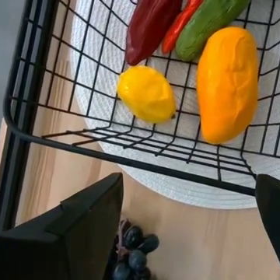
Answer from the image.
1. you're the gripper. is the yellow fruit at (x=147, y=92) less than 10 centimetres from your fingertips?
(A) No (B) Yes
(A)
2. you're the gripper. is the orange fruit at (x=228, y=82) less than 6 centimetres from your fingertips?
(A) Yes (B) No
(B)
